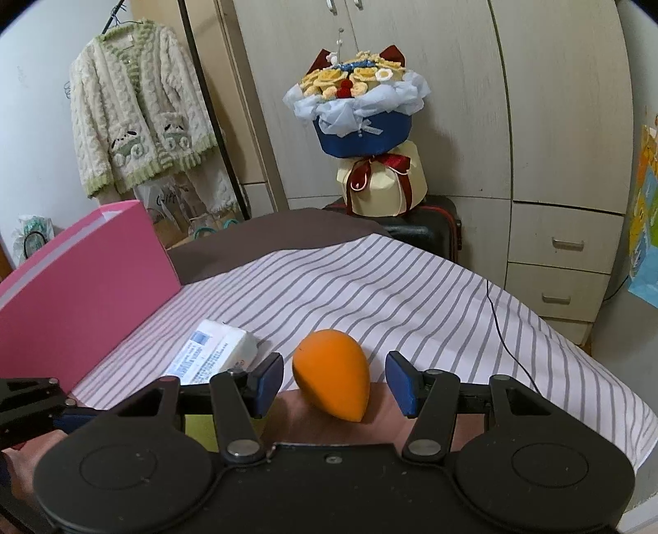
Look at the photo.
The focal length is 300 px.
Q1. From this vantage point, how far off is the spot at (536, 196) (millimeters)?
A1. Its depth is about 624 millimeters.

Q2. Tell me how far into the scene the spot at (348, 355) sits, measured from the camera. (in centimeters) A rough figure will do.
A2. It's 15 centimeters away.

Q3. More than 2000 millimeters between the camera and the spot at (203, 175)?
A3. Nope

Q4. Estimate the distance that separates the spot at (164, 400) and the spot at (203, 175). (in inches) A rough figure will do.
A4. Looks like 48 inches.

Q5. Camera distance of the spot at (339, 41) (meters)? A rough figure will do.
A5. Looks like 0.49 meters.

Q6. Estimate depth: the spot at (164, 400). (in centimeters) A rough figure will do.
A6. 7 centimeters or so.

